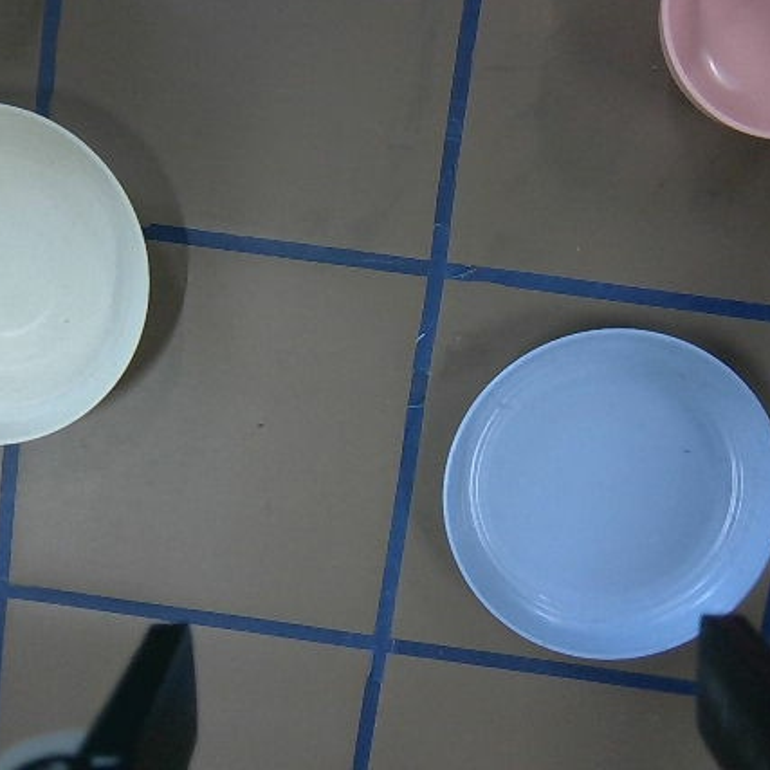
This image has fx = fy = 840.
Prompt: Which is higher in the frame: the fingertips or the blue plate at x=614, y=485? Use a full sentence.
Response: The blue plate at x=614, y=485 is higher in the frame.

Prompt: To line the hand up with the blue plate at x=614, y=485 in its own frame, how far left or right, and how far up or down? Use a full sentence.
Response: The in-plane displacement from the gripper axis to the blue plate at x=614, y=485 amounts to 132 mm to the right and 73 mm down.

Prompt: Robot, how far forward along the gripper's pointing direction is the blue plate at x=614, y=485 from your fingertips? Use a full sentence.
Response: The gripper's remaining advance to be level with the blue plate is 353 mm.

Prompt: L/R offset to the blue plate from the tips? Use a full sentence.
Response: With respect to the gripper tips, the lateral displacement of the blue plate is 132 mm to the right.

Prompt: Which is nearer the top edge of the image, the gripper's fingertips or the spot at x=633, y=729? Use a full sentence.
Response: The gripper's fingertips are nearer the top of the image than the spot at x=633, y=729.

